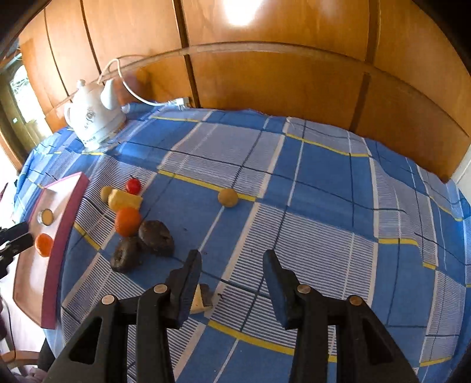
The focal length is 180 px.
### Select the object that is smaller in real life: the peeled pale fruit located at (228, 197) or the dark brown wrinkled fruit located at (156, 238).
peeled pale fruit

### For a robot that picked up the white ceramic kettle located at (94, 113), which way would it carry it to reach the peeled pale fruit located at (228, 197), left or right in the frame?
right

### In the wrist camera image, does the peeled pale fruit located at (228, 197) need to be moved right or left to be at the dark brown wrinkled fruit located at (156, 238)?
left

### Which is it in the photo: is the peeled pale fruit located at (228, 197) to the left or to the right of the red tomato located at (133, 185)?
right

### Against the white ceramic kettle located at (94, 113), is the dark brown wrinkled fruit located at (156, 238) nearer to or farther from the camera? Reply closer or farther.
closer

### Tell me if the white ceramic kettle located at (94, 113) is up or down from the peeled pale fruit located at (228, 197) in this photo.
up

